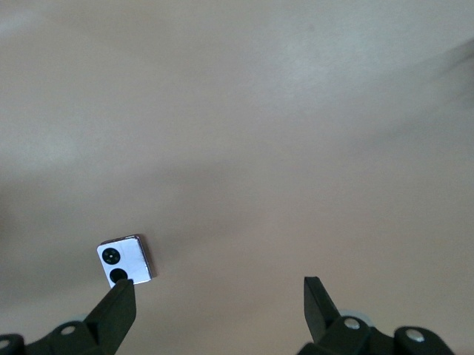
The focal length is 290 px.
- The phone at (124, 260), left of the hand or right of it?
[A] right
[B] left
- [B]
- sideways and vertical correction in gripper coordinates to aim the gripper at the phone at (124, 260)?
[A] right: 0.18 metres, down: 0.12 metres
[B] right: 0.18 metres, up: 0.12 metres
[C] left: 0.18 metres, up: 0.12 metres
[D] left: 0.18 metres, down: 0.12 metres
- [D]
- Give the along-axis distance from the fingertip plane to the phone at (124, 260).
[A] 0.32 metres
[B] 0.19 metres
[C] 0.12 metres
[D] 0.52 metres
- [A]
